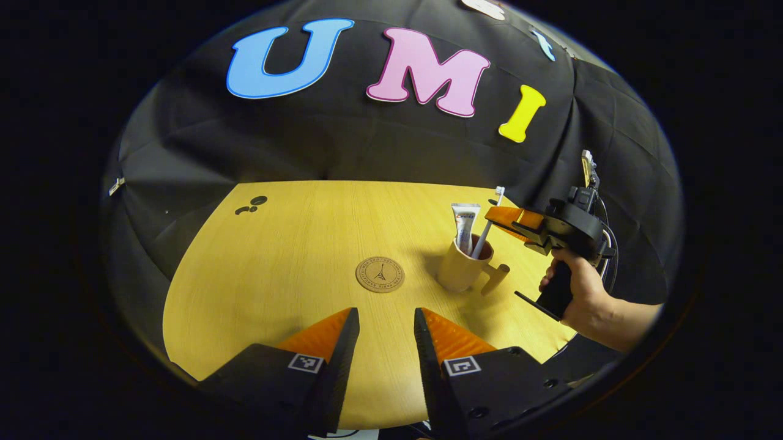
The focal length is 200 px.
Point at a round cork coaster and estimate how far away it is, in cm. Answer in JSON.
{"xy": [379, 271], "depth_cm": 36.8}
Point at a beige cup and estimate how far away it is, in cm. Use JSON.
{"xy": [460, 267], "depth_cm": 32.1}
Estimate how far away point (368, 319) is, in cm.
28.2
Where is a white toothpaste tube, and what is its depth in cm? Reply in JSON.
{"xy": [466, 209], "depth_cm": 30.8}
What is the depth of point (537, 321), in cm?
29.5
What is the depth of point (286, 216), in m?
0.46
